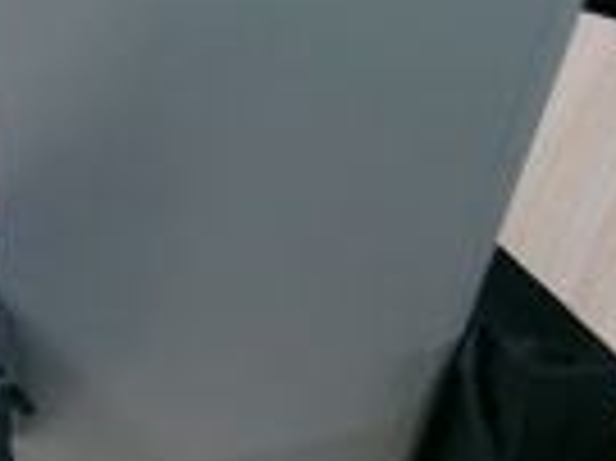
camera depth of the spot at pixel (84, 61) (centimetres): 7
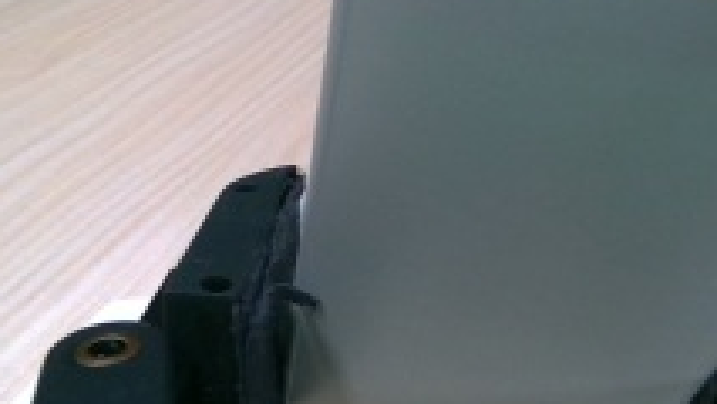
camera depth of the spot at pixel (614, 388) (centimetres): 7
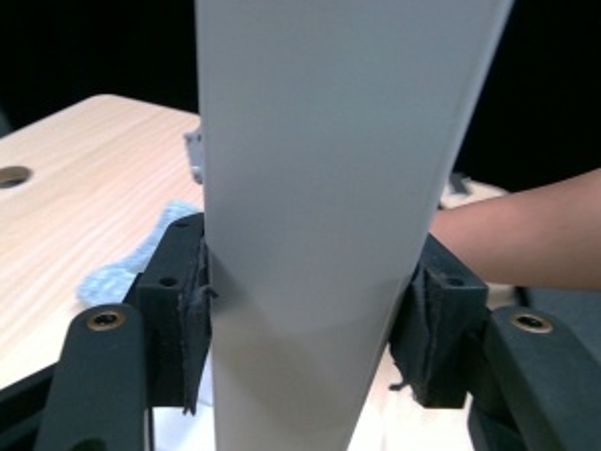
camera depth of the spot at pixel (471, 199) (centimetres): 50
